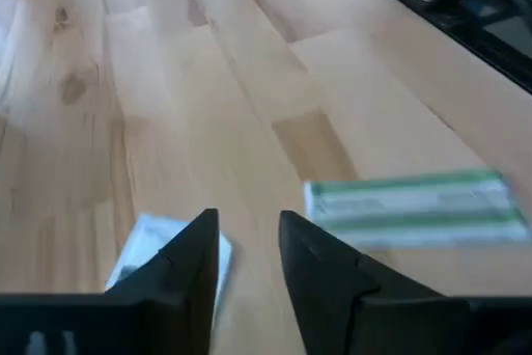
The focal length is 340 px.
Prompt: If this photo were flipped top-to-bottom, would the square white packet at (148, 235) appear to the right or left of the green-and-white strip at (420, 207)?
Response: left

Prompt: Pulling the square white packet at (148, 235) to centre it in the picture: is the trailing edge its left or right side?
Response: left

Prompt: In the unaltered camera image, is the green-and-white strip at (420, 207) to the left or right of the gripper?
Response: right

